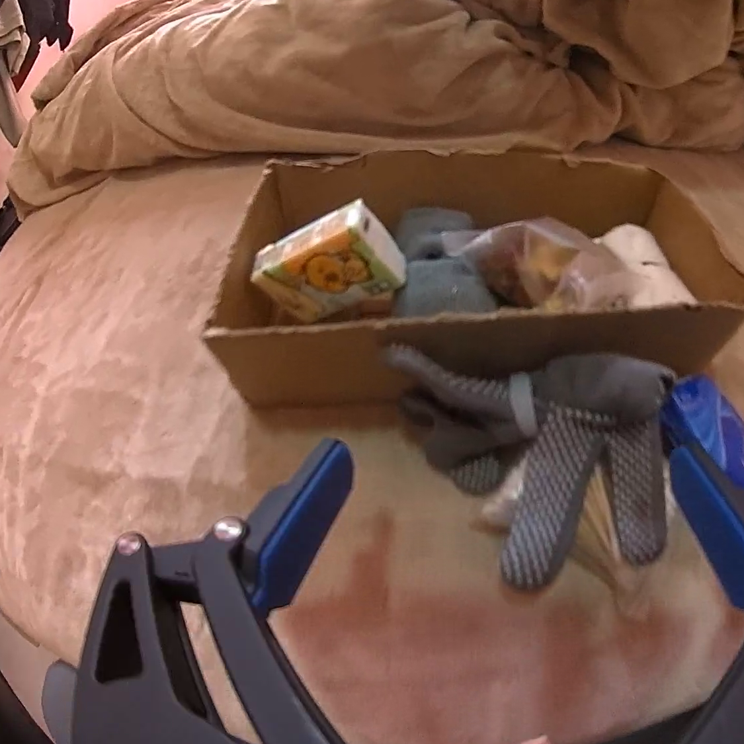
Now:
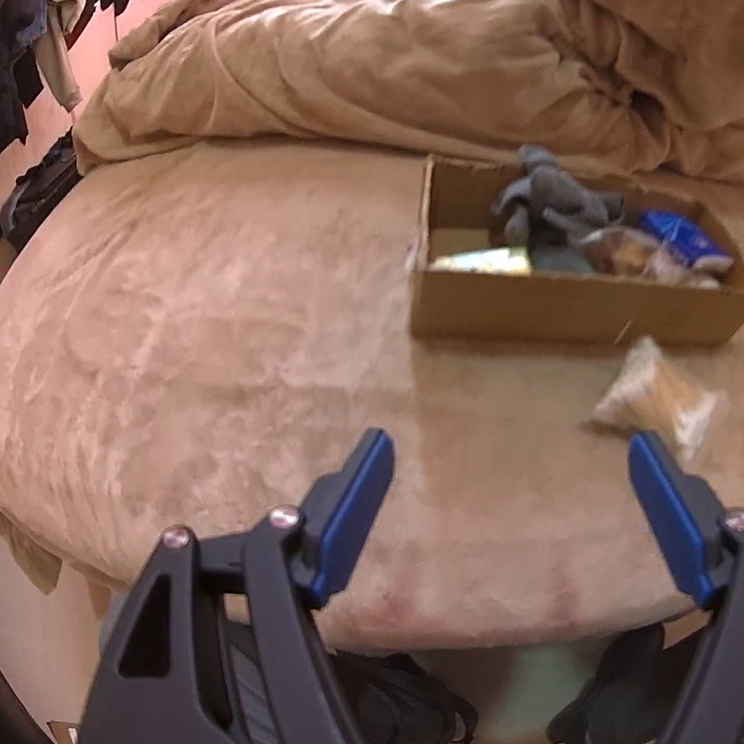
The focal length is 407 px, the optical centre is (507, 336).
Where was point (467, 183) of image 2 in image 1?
[322, 186]
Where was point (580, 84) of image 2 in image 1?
[497, 46]
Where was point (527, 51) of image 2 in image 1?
[424, 15]
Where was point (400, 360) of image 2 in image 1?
[234, 441]
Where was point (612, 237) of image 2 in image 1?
[511, 237]
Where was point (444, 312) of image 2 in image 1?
[271, 379]
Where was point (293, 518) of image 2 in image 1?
on the gripper
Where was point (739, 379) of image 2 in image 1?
hidden
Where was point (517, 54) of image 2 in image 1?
[411, 20]
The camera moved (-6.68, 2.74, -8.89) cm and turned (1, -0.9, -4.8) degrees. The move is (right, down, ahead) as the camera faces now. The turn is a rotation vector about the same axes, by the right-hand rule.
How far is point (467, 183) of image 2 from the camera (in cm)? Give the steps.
Same point in image 1: (322, 186)
Lens distortion: too large to triangulate
Estimated depth ≈ 30.0 cm
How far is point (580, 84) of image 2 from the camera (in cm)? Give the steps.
Same point in image 1: (497, 46)
Lens distortion: too large to triangulate
Estimated depth ≈ 40.1 cm
